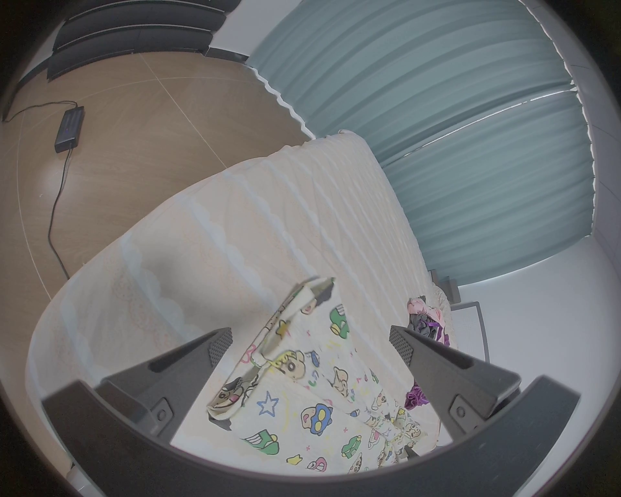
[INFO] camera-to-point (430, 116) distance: 0.877 metres.
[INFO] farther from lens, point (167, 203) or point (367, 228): Point (367, 228).
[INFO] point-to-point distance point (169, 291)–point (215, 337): 0.070 metres.
